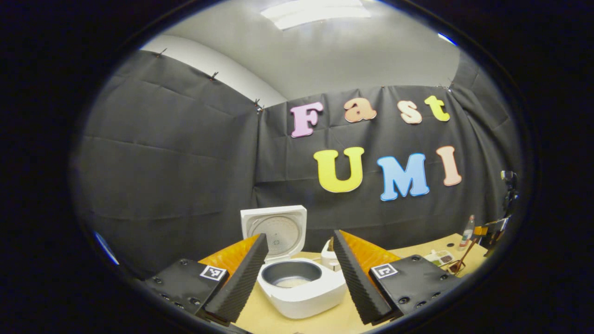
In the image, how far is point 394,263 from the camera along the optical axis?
0.062m

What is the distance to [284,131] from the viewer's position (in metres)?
1.291

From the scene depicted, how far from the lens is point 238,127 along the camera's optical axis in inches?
47.64

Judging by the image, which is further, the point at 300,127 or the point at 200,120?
the point at 300,127

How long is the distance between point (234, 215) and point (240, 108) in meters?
1.089

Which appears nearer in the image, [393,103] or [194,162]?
[194,162]

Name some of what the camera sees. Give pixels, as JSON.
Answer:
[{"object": "rice cooker", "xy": [301, 287]}, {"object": "worktop", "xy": [269, 320]}]

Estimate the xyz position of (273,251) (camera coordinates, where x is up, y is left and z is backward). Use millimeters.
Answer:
(-381, 100, -509)

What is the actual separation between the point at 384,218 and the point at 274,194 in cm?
83.5

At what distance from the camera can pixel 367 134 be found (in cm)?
95.8

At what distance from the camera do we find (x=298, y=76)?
8.394 feet

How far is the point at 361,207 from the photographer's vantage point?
87.1 centimetres

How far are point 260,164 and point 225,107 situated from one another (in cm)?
67.1

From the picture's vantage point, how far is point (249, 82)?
2.333 m

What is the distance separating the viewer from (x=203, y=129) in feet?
2.803

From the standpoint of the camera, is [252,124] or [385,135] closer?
[385,135]

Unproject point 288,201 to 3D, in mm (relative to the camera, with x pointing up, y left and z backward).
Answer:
(-281, 71, -1097)

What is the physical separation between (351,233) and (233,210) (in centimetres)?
87.5
